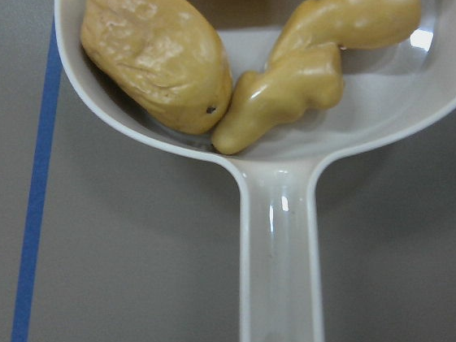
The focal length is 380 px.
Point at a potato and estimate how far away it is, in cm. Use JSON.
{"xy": [144, 35], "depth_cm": 16.7}
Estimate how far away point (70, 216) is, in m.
0.23
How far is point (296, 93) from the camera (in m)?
0.19
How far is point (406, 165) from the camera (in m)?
0.22
